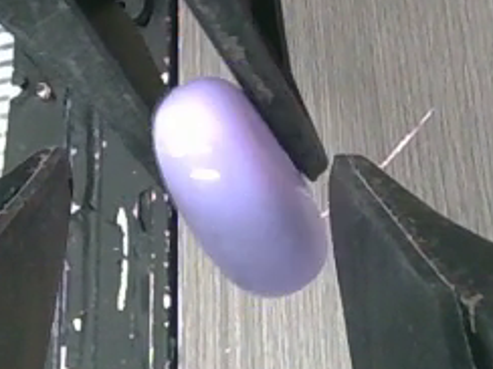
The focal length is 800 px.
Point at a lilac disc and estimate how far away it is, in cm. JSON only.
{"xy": [241, 194], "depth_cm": 15.1}
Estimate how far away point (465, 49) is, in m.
0.357
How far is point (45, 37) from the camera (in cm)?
17.2
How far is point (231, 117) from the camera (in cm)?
15.6
